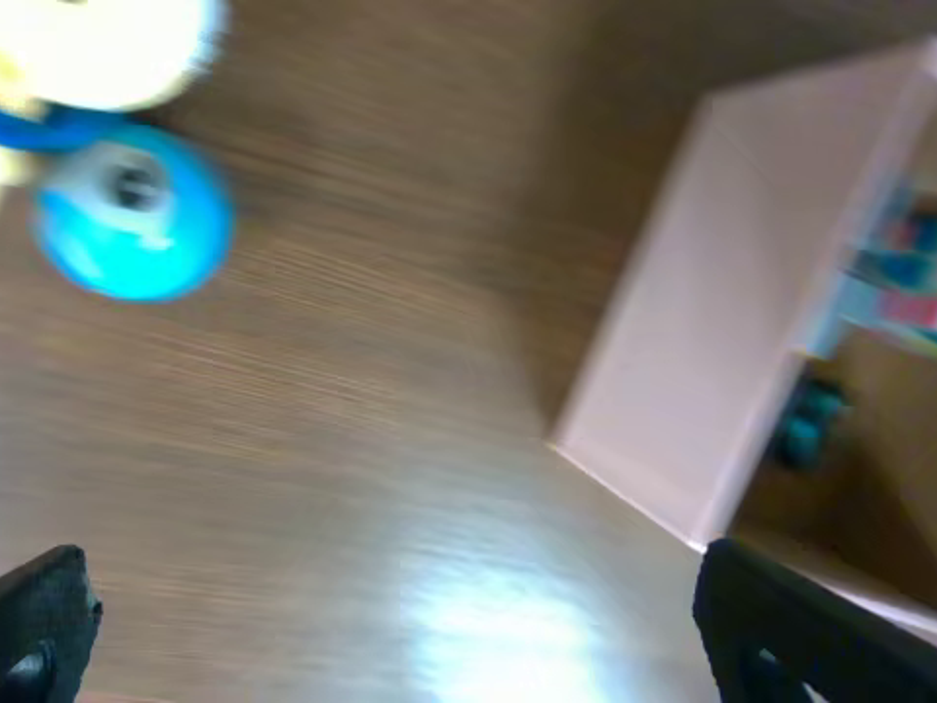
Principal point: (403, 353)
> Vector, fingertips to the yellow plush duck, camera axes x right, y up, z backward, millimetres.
(-81, 114, -75)
